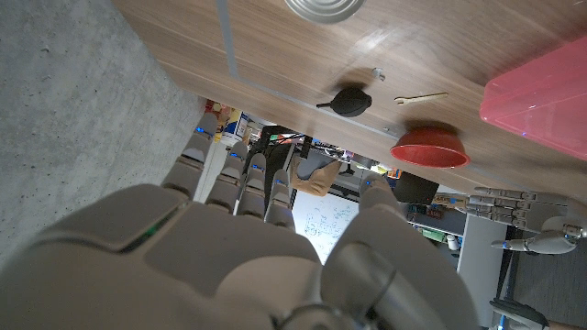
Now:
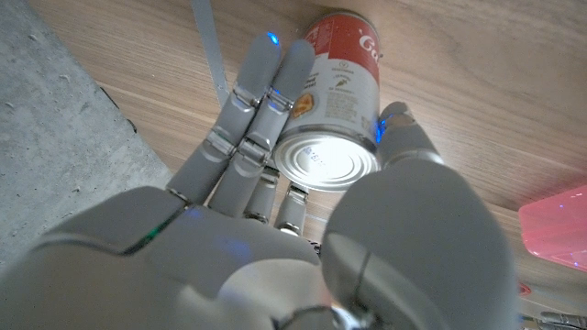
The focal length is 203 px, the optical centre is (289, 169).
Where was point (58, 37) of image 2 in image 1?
out of view
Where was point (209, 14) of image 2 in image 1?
out of view
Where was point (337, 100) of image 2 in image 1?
out of view
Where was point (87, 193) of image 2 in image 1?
[59, 56]
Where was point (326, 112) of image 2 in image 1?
out of view
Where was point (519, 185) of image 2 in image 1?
[496, 55]
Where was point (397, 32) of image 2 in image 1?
out of view
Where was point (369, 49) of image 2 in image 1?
out of view
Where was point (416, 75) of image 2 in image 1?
out of view
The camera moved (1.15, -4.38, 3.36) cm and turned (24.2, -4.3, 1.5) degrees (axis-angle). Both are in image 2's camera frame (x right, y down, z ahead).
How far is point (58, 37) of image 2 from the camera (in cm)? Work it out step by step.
Match in image 1: out of view, so can't triangulate
Depth ≈ 25.8 cm
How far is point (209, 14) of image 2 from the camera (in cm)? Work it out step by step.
Match in image 1: out of view, so can't triangulate
Depth ≈ 17.9 cm
